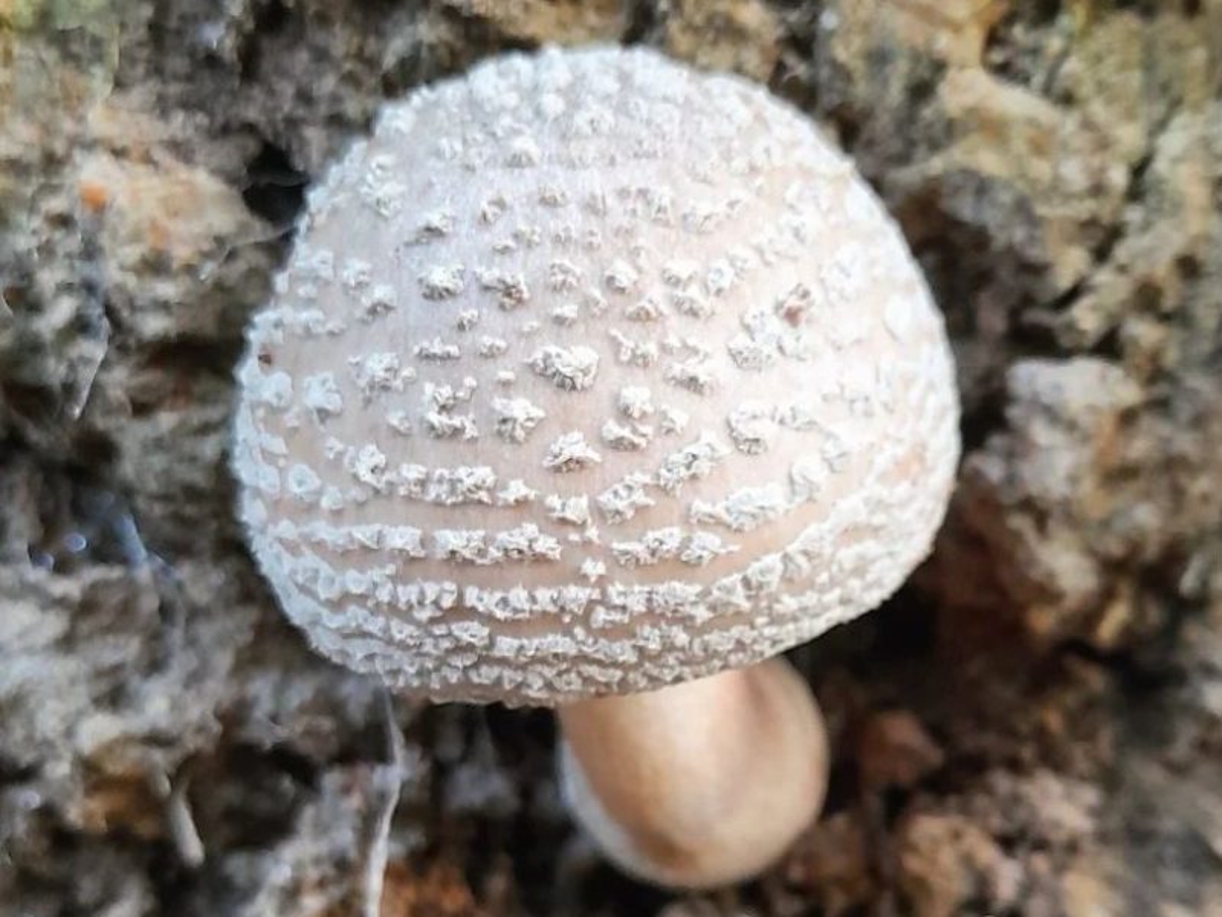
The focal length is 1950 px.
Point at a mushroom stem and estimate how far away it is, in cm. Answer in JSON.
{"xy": [698, 772], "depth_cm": 17.9}
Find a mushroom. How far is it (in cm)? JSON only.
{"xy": [601, 433], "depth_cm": 14.3}
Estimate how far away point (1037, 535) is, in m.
0.178
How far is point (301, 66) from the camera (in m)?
0.179
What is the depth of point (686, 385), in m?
0.143
